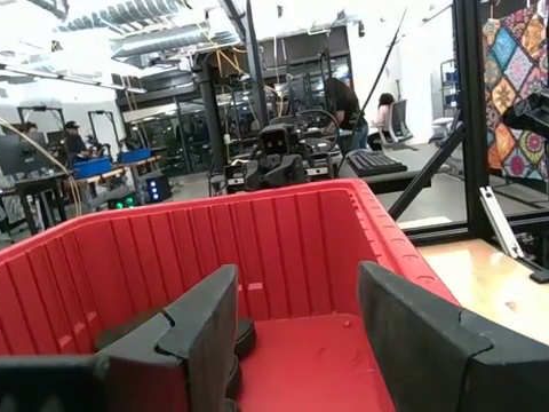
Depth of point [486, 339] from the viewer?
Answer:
2.5 inches.
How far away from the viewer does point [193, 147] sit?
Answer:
231.9 inches.
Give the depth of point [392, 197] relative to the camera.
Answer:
47.0 inches.
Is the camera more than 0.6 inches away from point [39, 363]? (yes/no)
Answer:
Yes.
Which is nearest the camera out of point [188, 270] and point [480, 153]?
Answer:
Point [188, 270].
